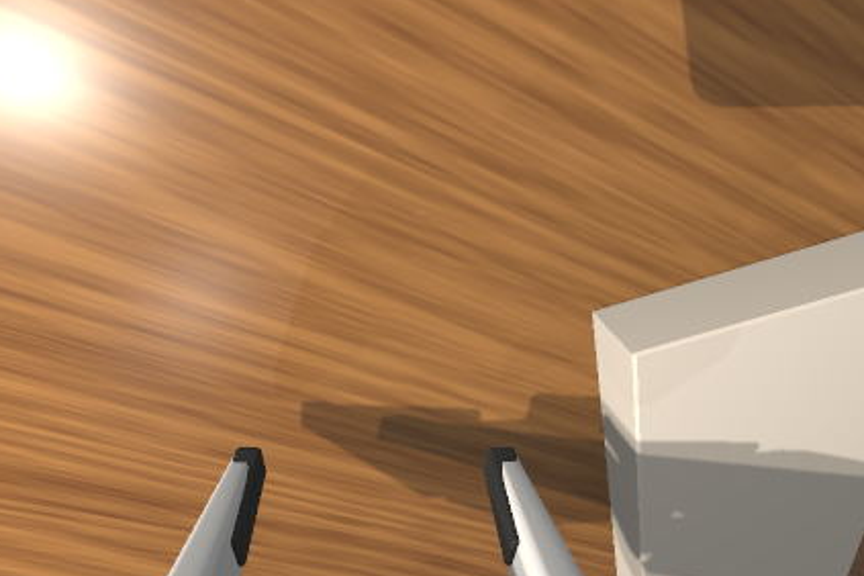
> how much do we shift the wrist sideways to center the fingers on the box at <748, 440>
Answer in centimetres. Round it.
11 centimetres to the right, roughly.
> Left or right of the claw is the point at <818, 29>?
Right, I think.
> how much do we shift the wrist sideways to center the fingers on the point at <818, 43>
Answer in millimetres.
Maybe 100 millimetres to the right.
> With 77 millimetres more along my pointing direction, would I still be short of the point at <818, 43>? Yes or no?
no
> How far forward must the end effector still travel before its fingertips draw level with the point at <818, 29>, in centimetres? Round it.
4 centimetres from the fingertips.
